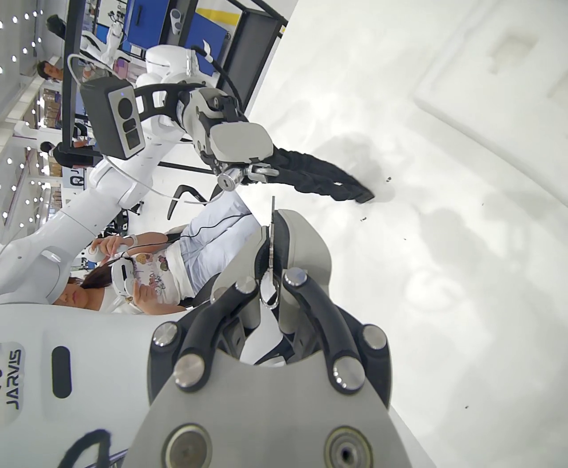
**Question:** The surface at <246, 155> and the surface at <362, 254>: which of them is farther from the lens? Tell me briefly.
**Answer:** The surface at <362, 254> lies farther out.

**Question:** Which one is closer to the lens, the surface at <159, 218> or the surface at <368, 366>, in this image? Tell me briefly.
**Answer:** The surface at <368, 366> is closer to the camera.

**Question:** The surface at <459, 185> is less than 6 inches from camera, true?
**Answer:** no

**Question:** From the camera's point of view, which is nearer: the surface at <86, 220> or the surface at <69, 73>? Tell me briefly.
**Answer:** The surface at <86, 220> is closest.

